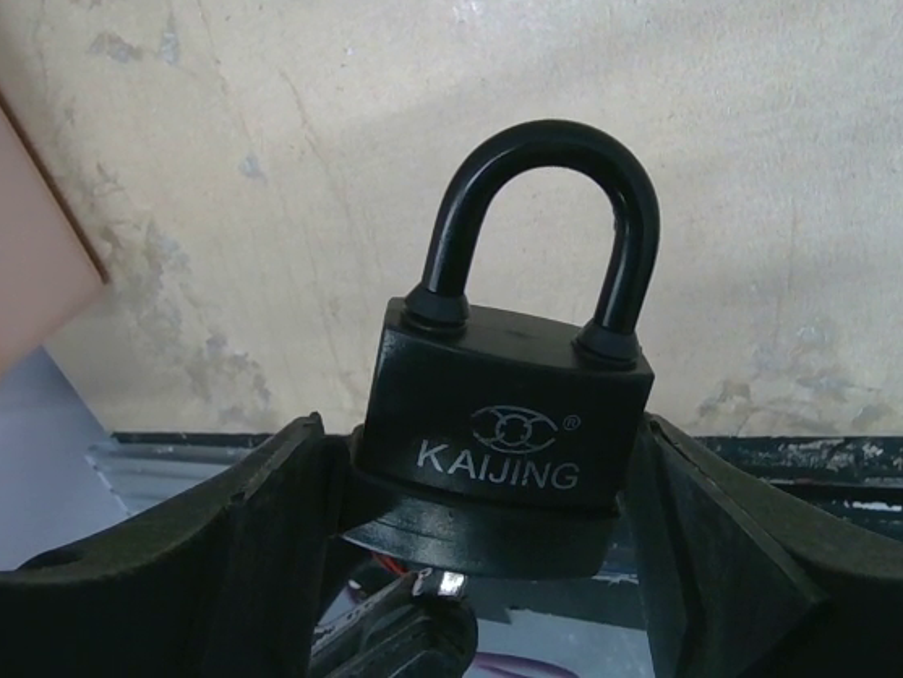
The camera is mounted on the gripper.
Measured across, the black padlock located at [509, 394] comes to 51 millimeters.
